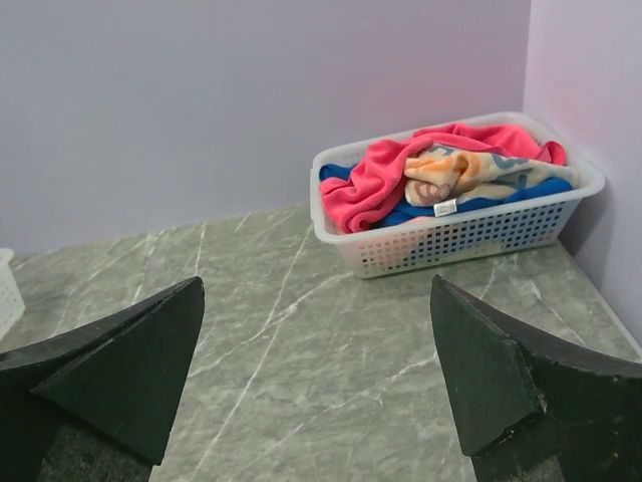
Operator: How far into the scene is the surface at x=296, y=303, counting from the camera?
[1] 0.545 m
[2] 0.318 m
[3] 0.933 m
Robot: 1
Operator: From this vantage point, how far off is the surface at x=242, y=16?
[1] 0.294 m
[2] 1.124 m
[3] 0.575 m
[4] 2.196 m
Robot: 3
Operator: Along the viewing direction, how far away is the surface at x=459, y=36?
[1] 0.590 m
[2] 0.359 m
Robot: 1
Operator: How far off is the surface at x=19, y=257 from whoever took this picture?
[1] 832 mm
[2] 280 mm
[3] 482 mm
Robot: 1
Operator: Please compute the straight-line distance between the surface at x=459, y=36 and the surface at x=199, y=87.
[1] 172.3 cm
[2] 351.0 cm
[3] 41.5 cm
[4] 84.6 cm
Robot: 3
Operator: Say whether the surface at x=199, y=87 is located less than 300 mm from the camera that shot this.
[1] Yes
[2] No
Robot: 2
